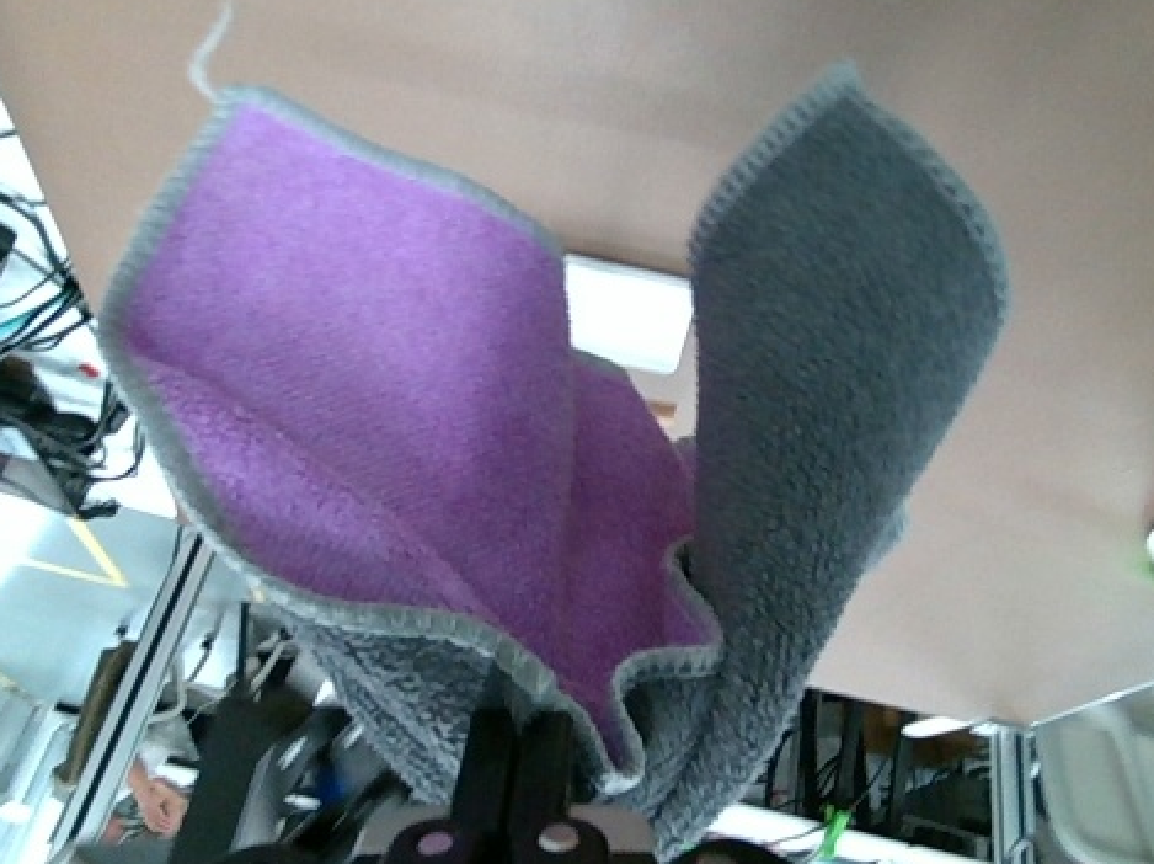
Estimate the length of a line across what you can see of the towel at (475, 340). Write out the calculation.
Physical span ≈ 14.5 cm
Edges: (178, 170), (866, 565)
Span in pixels = √((866 − 178)² + (565 − 170)²) = 793 px
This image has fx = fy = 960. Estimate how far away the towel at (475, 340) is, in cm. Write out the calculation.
Depth = focal length × physical span ÷ span in pixels = 960 × 14.5 ÷ 793 = 17.6 cm
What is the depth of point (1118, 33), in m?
0.454
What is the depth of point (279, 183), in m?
0.187
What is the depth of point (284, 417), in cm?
17.3
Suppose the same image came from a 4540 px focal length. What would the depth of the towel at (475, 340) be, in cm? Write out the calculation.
Depth = focal length × physical span ÷ span in pixels = 4540 × 14.5 ÷ 793 = 83.0 cm
